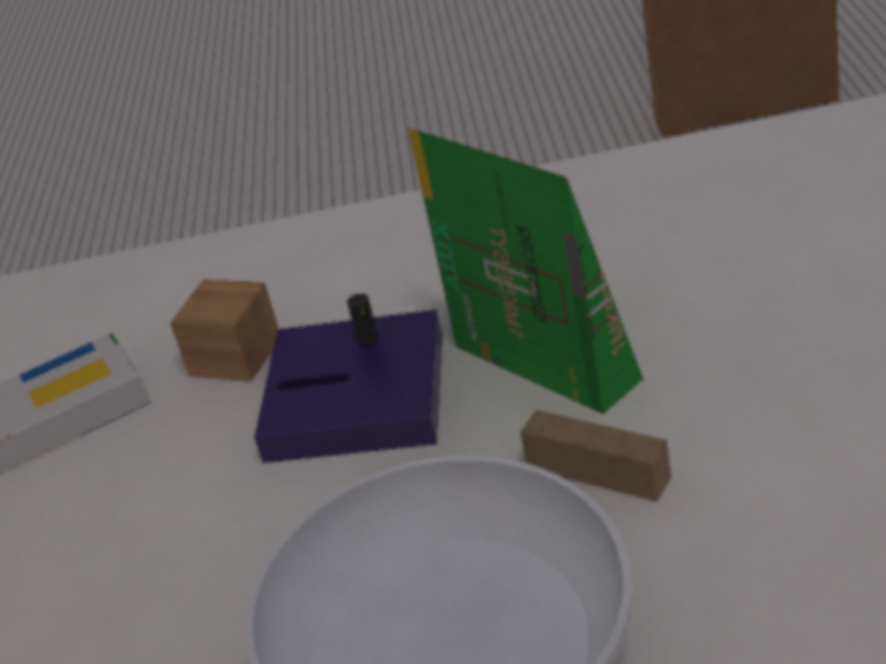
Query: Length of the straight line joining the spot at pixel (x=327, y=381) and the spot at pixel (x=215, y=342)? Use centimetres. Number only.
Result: 6
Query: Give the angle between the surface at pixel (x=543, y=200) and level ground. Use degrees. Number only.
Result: 90
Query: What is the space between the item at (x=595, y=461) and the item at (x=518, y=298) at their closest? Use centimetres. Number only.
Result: 3
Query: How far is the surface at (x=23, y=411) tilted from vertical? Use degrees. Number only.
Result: 90
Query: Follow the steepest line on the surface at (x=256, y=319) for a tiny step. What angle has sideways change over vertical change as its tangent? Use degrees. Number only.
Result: 0
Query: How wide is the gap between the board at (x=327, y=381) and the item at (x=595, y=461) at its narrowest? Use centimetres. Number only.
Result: 4
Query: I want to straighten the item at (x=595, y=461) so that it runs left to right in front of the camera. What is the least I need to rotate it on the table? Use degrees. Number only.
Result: 30
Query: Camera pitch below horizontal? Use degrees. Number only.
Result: 36
